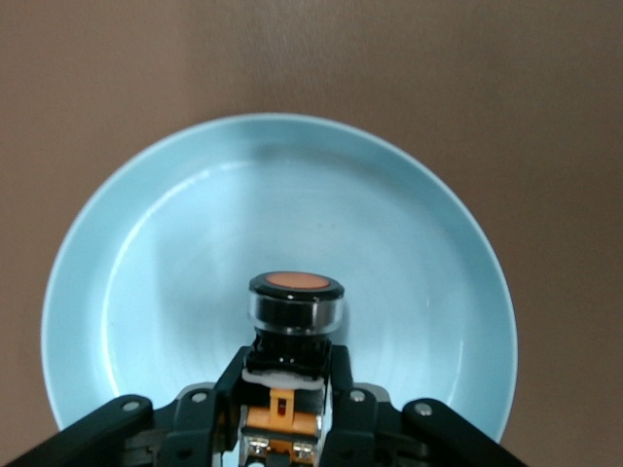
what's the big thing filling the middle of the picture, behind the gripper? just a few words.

a light-blue plate

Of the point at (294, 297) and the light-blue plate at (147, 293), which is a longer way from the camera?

the light-blue plate

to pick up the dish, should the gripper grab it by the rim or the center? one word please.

rim

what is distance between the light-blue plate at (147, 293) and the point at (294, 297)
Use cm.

7.2 centimetres

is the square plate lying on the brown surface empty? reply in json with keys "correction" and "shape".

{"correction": "the plate isn't square, it's round", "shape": "round"}

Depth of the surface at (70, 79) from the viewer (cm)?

16.1 centimetres

